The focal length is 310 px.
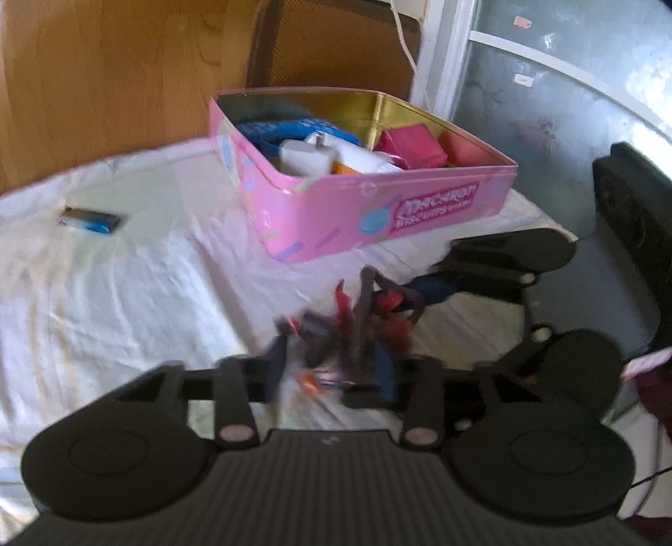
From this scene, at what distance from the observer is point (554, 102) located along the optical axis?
37.8 centimetres

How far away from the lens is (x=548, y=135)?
418 millimetres

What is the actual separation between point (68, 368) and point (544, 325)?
0.265m

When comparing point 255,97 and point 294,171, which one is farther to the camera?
point 255,97

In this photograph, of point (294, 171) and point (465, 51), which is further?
point (465, 51)

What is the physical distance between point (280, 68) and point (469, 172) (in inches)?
13.28

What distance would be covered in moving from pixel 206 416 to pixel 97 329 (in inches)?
3.81

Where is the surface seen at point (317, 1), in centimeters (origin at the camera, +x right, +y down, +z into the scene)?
(-1.7, -41.6, 35.0)

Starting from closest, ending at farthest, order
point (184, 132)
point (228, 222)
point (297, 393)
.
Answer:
point (297, 393), point (228, 222), point (184, 132)

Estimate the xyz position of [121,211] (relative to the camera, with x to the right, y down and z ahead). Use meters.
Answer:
(-0.206, -0.060, 0.259)

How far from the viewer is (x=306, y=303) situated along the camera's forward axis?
0.206 metres

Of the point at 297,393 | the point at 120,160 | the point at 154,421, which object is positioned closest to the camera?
the point at 154,421

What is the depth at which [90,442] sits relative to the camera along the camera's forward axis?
1.75 inches

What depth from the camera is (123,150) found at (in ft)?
1.197

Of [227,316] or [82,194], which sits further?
[82,194]

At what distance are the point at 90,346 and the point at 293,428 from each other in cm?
13.7

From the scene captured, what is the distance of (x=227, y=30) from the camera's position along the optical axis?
33.4 cm

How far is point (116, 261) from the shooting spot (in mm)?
212

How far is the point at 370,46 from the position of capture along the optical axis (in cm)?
45.6

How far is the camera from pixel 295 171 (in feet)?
0.900

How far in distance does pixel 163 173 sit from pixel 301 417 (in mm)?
316

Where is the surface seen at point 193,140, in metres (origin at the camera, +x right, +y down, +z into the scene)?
(-0.205, -0.199, 0.416)

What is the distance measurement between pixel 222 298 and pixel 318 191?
9.5cm
